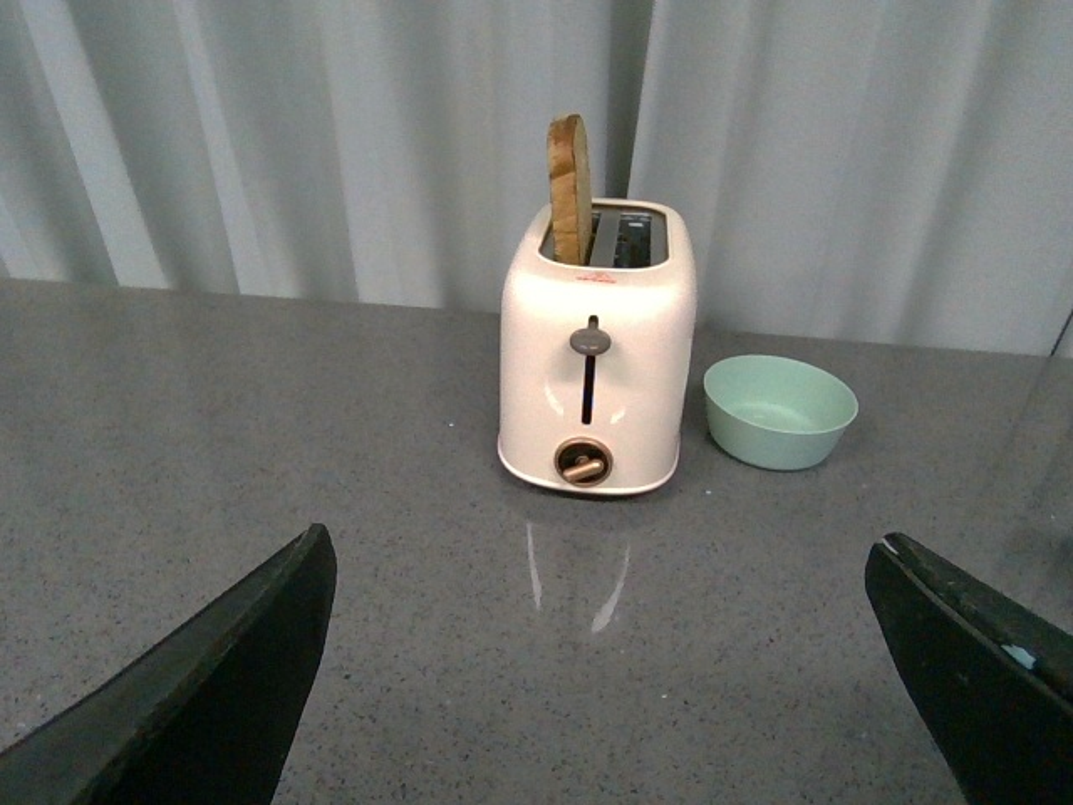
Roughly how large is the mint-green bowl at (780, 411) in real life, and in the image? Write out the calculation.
Physical span ≈ 11.2 cm
Edge pixels: (708, 412), (855, 412)
Span in the image = 855 - 708 = 147 px
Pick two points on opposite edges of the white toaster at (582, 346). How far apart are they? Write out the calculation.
Physical span ≈ 12.1 cm
Edge pixels: (502, 344), (690, 349)
Span in the image = √((690 - 502)² + (349 - 344)²) = 188 px
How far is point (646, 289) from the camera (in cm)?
40.6
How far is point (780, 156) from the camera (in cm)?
64.3
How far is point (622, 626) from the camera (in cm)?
39.0
